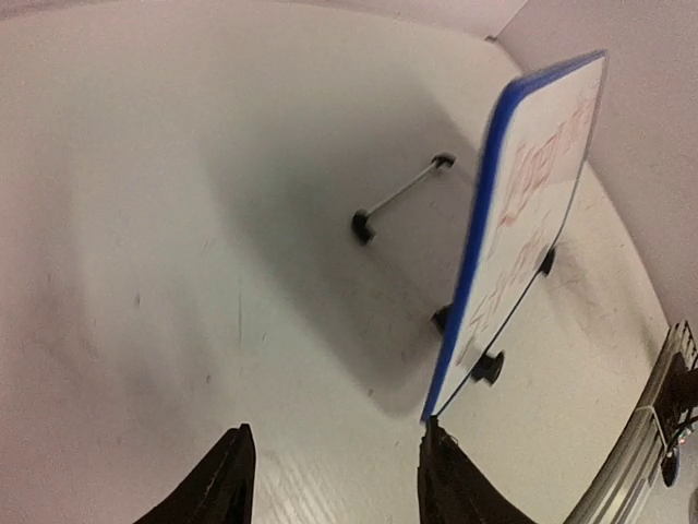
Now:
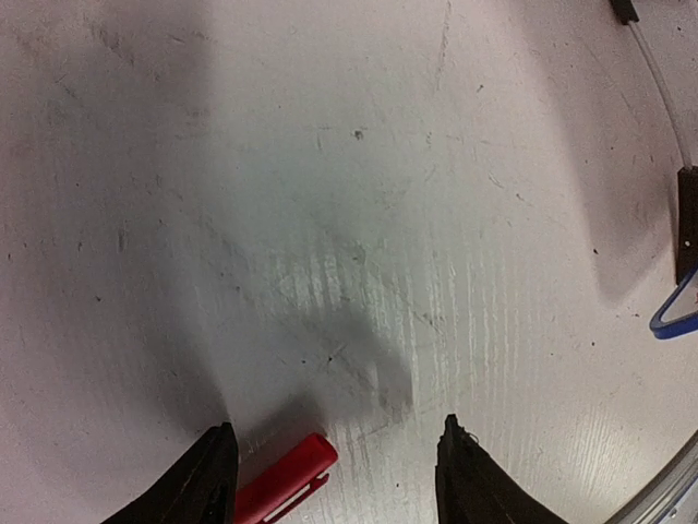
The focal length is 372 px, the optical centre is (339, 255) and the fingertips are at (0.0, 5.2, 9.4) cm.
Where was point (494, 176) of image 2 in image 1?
[282, 377]
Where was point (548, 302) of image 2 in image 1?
[340, 430]
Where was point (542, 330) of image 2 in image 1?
[345, 446]
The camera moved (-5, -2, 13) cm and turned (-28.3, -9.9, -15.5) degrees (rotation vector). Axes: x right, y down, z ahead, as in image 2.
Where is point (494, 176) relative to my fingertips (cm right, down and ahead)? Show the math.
In image 1: (282, 377)
Lens distortion: too large to triangulate
Depth ≈ 11.2 cm
Right of the camera ≈ 5.0 cm
Down from the camera ≈ -2.6 cm
Offset = (right, down, depth) - fingertips = (5.0, -2.6, 11.2) - (0.0, 5.2, 9.4) = (5.0, -7.8, 1.8) cm
Would the fingertips close on that exact spot? no
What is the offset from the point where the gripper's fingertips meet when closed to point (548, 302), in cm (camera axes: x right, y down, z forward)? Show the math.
In image 1: (340, 430)
Lens distortion: too large to triangulate
Depth ≈ 12.6 cm
Right of the camera ≈ 8.0 cm
Down from the camera ≈ 1.8 cm
Offset = (right, down, depth) - fingertips = (8.0, 1.8, 12.6) - (0.0, 5.2, 9.4) = (8.0, -3.4, 3.2) cm
Would the fingertips close on that exact spot? no
